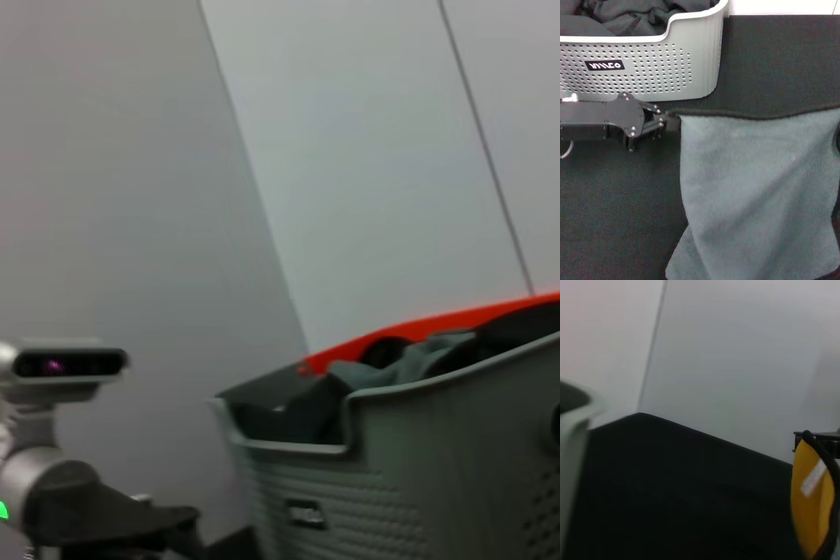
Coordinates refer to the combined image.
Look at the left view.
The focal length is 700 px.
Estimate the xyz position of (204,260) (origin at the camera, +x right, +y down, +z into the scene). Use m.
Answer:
(-0.101, -0.026, 0.954)

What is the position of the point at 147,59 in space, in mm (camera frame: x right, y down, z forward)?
(-176, -295, 955)

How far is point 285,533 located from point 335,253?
0.429 m

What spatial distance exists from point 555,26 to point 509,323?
0.885ft

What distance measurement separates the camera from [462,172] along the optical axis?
687 mm

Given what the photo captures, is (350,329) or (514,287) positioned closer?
(514,287)

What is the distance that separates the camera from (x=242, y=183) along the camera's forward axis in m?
1.005

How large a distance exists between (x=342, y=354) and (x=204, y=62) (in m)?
0.493

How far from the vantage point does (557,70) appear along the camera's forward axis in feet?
1.887

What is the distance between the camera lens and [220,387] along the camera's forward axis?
0.938m

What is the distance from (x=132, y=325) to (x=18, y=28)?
382mm

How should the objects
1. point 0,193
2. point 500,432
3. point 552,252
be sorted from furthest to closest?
point 0,193, point 552,252, point 500,432

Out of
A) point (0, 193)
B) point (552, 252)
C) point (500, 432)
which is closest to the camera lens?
point (500, 432)

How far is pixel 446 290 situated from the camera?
713mm

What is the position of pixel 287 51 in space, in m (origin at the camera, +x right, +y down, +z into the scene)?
(0.010, -0.289, 0.898)

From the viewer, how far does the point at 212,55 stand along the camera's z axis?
3.318 ft

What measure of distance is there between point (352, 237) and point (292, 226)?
131 mm

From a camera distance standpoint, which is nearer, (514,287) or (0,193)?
(514,287)

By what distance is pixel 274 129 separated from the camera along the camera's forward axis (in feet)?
3.132

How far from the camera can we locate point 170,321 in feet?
3.001

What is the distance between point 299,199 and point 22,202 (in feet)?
1.123

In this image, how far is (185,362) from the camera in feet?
3.009
